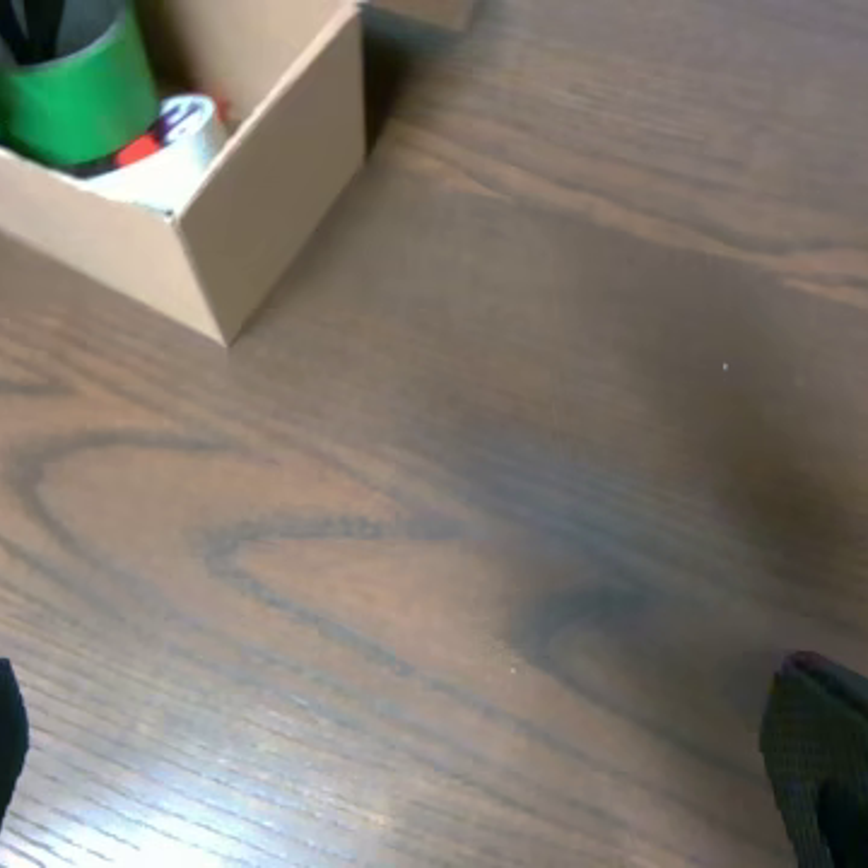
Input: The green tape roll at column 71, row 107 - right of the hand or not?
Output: no
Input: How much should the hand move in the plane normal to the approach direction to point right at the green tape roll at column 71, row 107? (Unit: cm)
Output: left 14.0 centimeters, then up 5.9 centimeters
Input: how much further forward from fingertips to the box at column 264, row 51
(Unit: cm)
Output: about 36.6 centimeters
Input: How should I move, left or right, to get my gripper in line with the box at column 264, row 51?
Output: left
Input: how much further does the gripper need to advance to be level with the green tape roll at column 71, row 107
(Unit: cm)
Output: about 29.3 centimeters
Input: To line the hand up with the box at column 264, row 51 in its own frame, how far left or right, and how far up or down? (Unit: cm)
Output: left 6.6 centimeters, then up 8.2 centimeters
